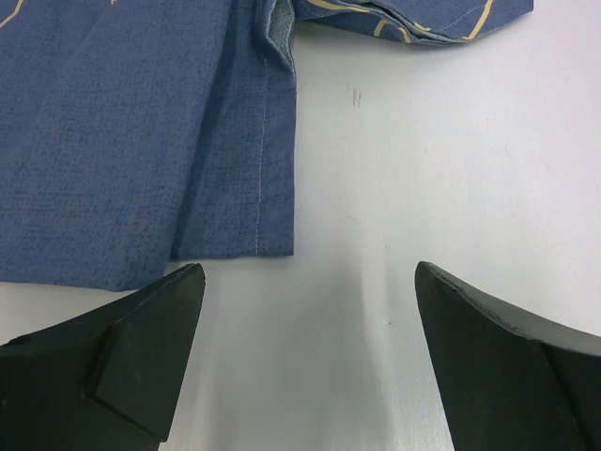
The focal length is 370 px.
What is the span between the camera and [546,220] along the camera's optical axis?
20.1cm

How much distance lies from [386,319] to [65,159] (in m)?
0.186

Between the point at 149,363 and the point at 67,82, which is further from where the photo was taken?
the point at 67,82

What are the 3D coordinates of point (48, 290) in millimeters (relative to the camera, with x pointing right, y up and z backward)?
(-133, -33, -188)

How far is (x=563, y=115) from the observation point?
230mm

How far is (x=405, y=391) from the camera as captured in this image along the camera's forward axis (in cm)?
16.7

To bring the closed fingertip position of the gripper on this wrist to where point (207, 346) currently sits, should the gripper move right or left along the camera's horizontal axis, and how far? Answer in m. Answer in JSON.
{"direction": "left", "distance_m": 0.048}

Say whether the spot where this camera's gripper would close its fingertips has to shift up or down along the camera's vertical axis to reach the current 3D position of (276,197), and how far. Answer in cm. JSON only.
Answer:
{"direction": "up", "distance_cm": 3.5}

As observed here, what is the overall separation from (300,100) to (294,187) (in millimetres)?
65

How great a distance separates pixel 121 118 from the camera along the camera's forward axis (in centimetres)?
19.7

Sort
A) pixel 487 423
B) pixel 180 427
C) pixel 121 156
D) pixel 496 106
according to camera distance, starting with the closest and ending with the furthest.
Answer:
pixel 487 423 → pixel 180 427 → pixel 121 156 → pixel 496 106

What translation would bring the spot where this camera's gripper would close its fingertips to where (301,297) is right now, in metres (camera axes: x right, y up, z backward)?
(-0.003, -0.017, -0.035)

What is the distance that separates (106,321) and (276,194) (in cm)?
12.8

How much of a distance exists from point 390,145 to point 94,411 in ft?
0.637

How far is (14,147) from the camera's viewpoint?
0.709 ft

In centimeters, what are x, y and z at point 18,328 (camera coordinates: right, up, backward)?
(-14.3, -5.1, -18.0)

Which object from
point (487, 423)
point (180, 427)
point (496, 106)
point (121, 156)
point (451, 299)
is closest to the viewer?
point (487, 423)

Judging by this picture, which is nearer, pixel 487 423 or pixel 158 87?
pixel 487 423

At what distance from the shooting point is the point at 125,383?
0.089 meters

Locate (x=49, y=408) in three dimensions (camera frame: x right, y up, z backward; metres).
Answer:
(-0.045, -0.032, -0.064)

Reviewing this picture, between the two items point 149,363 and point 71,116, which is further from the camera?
point 71,116

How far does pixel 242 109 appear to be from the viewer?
23.0 cm

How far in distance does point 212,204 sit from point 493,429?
0.162 meters

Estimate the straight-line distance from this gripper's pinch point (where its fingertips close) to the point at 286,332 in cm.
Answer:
4.4

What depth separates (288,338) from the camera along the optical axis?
177 mm

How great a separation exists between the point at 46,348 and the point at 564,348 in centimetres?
9.7

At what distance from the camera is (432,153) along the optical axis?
21.8cm
